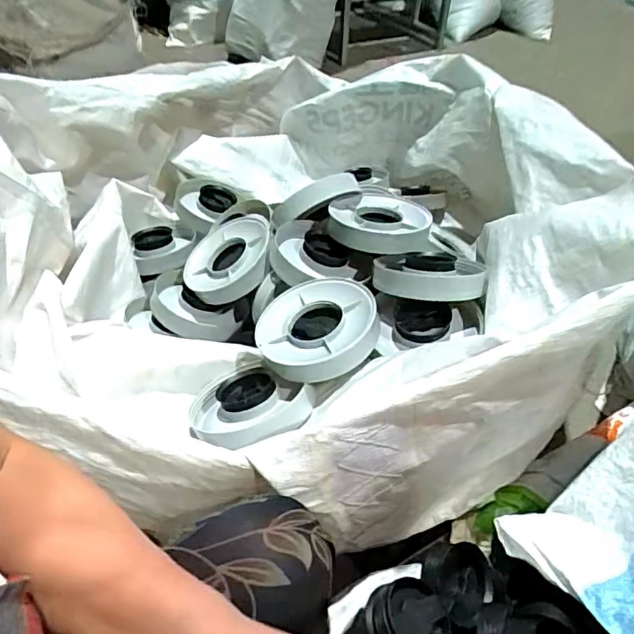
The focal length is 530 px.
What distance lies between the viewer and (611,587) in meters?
0.459

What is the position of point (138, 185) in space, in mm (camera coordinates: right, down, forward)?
(-366, -269, 1088)

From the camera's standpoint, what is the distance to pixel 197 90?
50.01 inches

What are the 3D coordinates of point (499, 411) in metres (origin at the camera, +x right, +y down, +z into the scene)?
(0.168, 0.087, 0.489)

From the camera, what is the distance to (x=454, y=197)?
1335mm

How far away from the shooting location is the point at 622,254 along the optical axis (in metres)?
0.556

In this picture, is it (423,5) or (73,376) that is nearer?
(73,376)

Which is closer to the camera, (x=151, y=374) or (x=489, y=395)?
(x=489, y=395)

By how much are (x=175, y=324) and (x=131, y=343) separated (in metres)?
0.114

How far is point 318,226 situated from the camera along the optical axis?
81.9 cm

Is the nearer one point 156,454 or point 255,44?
point 156,454

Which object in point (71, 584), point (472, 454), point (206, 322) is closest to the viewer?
point (71, 584)

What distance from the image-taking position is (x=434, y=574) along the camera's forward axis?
0.530 metres

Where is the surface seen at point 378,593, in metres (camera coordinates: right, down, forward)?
(0.060, 0.267, 0.512)

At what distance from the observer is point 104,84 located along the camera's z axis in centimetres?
103.3

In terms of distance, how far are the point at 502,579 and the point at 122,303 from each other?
0.704 metres

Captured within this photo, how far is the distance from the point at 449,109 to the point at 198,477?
110.5 centimetres

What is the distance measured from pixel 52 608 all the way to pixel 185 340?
0.482m

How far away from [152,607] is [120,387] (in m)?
0.402

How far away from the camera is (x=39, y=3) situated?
182.9cm

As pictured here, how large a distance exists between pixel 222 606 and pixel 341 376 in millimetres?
379

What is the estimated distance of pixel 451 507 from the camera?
22.92 inches

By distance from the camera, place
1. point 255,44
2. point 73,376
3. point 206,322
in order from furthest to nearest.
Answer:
1. point 255,44
2. point 206,322
3. point 73,376
